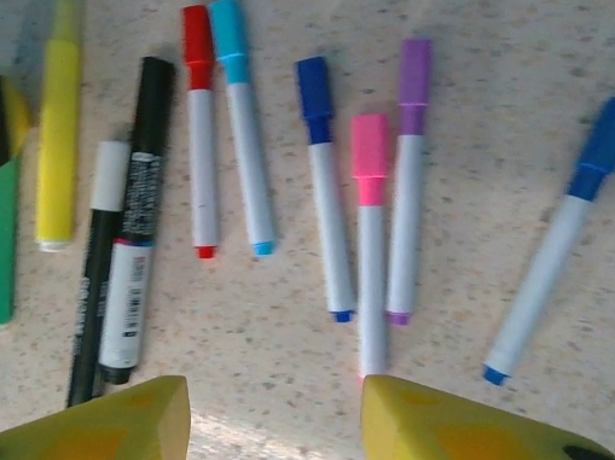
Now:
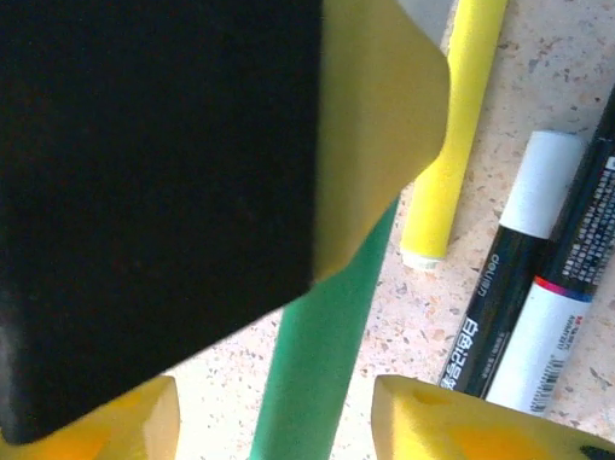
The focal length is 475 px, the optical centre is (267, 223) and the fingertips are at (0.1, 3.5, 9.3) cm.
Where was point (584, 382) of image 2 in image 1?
[162, 301]
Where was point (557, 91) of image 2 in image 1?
[116, 113]
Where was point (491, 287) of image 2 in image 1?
[92, 252]
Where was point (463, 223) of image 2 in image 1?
[80, 213]
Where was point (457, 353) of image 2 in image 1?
[81, 304]
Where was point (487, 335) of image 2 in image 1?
[97, 285]
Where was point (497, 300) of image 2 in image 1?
[98, 259]
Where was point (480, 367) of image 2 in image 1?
[96, 310]
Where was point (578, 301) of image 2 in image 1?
[137, 246]
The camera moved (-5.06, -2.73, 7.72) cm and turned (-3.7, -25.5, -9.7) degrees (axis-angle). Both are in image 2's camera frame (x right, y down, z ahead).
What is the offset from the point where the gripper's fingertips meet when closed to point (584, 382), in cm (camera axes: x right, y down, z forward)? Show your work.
In image 1: (162, 301)
Lens distortion: small
Without the rotation = (162, 301) rotated by (3.7, 25.5, 9.7) degrees = (367, 269)
Shift in x = 367 - 584 = -217 px
Pixels from centre = 367 - 267 = 100 px
Depth = (focal length * move right - pixels from centre * move ahead) / shift = (475 * (-5.06) - 100 * 7.72) / (-217) = (-2403.5 - 772) / (-217) = -3175.5 / (-217) = 14.6 cm
Right of the camera: about 9.9 cm
Down from the camera: about 5.0 cm
Offset = (right, down, depth) - fingertips = (9.9, 5.0, 14.6) - (0.1, 3.5, 9.3) = (9.8, 1.5, 5.3) cm
Between the fingers? no
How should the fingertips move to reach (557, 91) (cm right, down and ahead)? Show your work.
In image 1: (116, 113)
Lens distortion: small
Without the rotation = (116, 113) rotated by (3.7, 25.5, 9.7) degrees = (354, 78)
Shift in x = 354 - 557 = -203 px
Pixels from centre = 354 - 267 = 87 px
Depth = (focal length * move right - pixels from centre * move ahead) / shift = (475 * (-5.06) - 87 * 7.72) / (-203) = (-2403.5 - 671.64) / (-203) = -3075.14 / (-203) = 15.1 cm
Right of the camera = (x - centre x) * depth / focal length = (557 - 267) * 15.1 / 475 = 9.2 cm
Down from the camera = (y - centre y) * depth / focal length = (91 - 223) * 15.1 / 475 = -4.2 cm
Offset = (right, down, depth) - fingertips = (9.2, -4.2, 15.1) - (0.1, 3.5, 9.3) = (9.1, -7.7, 5.8) cm
Between the fingers? no
